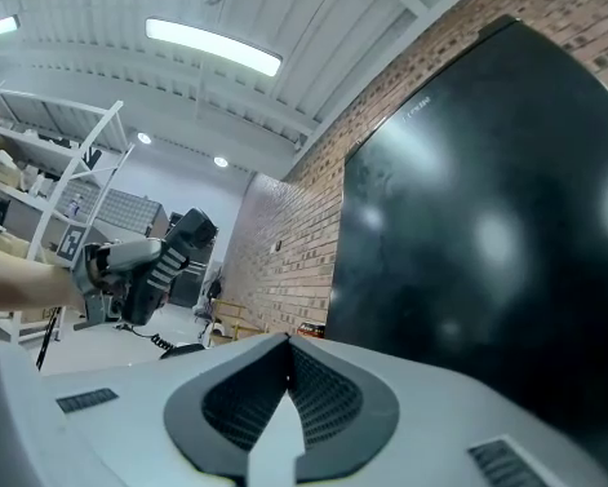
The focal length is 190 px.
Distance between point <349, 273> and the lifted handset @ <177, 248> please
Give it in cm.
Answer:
24.6
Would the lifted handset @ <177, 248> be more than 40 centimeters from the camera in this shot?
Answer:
no
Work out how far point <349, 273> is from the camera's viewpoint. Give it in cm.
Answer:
28.9
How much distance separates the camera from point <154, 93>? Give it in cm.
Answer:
160.2
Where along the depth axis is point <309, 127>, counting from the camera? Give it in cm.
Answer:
197.9
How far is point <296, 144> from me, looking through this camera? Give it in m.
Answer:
2.262
